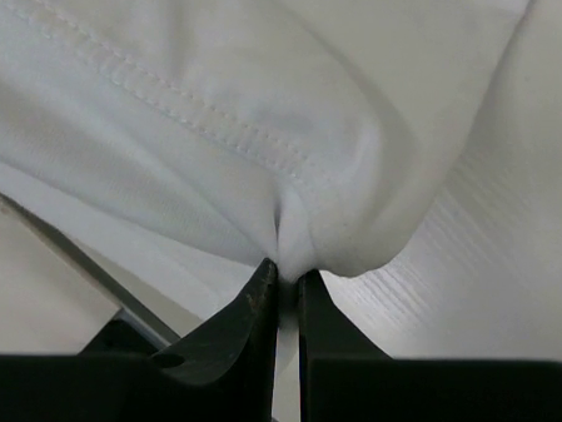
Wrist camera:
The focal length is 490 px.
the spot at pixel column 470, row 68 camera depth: 24 centimetres.
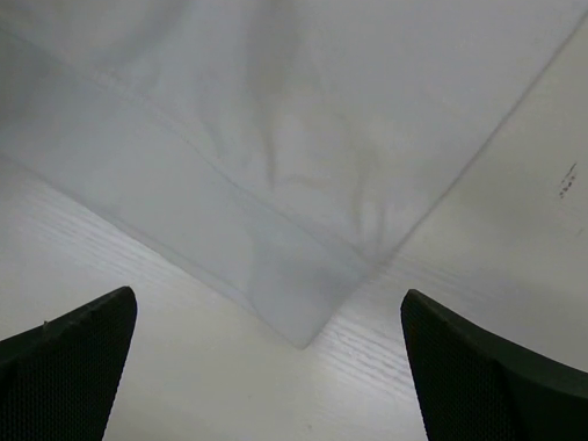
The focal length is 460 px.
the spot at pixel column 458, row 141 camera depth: 27 centimetres.
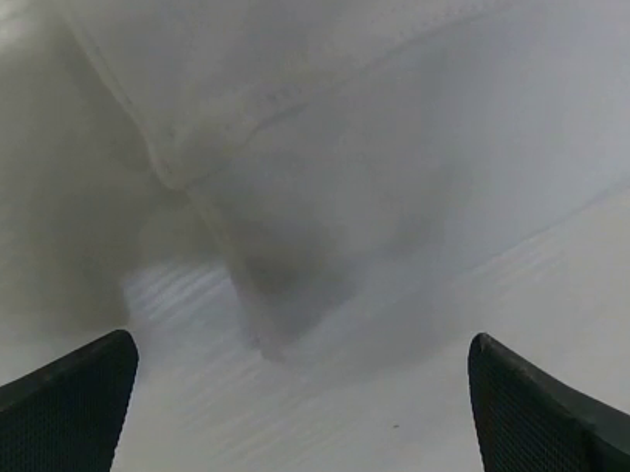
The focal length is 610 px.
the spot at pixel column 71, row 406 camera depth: 11 centimetres.
